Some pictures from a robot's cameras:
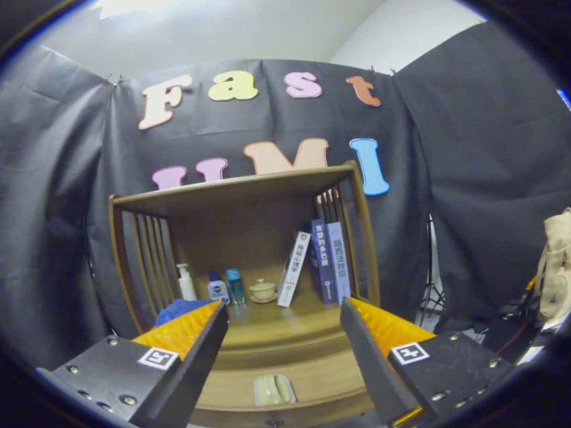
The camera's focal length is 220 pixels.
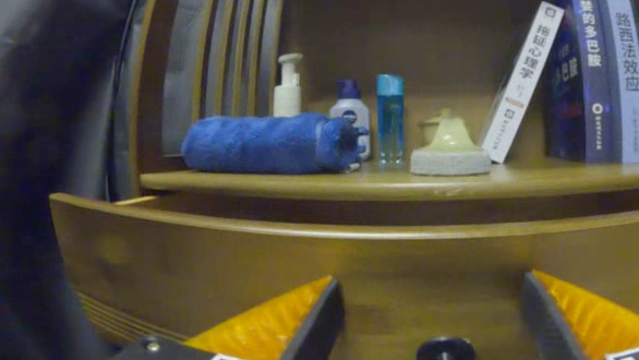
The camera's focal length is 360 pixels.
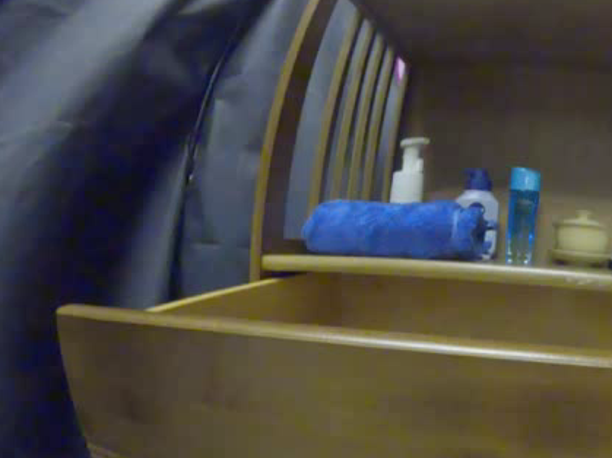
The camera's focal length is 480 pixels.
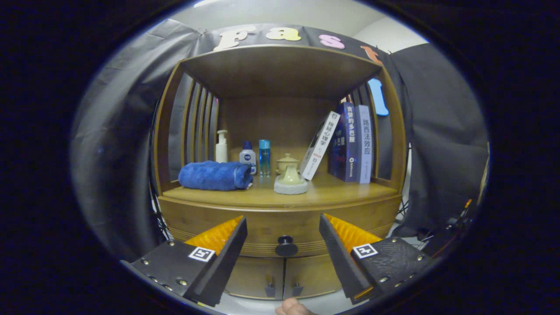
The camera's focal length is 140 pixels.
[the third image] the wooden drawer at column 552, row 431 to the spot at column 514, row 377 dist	24 millimeters
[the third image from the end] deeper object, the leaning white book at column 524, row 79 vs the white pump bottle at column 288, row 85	the white pump bottle
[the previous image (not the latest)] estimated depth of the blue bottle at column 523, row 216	587 millimeters
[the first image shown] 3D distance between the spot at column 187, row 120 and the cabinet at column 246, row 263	719 millimeters
